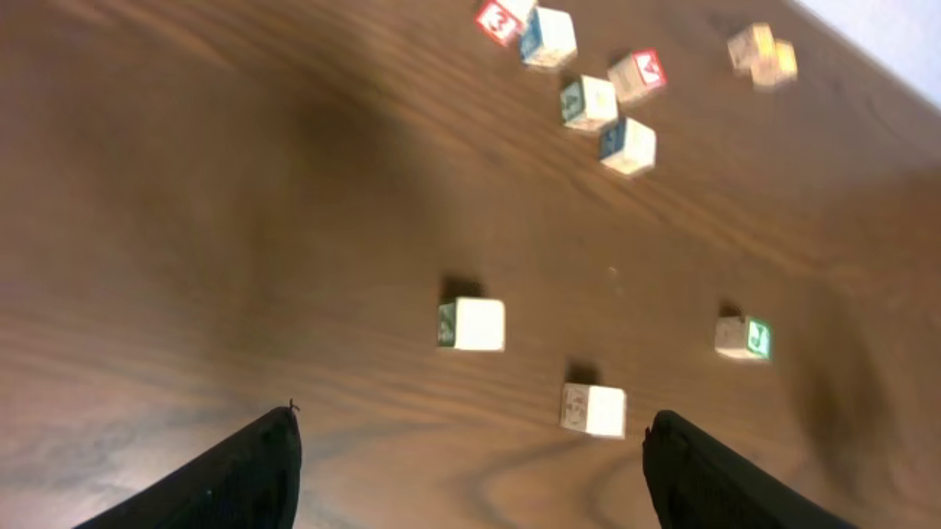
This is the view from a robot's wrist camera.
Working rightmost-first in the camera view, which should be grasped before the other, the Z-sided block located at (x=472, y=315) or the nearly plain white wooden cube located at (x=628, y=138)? the nearly plain white wooden cube
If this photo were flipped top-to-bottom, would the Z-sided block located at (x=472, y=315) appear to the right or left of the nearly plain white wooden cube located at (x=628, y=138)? left
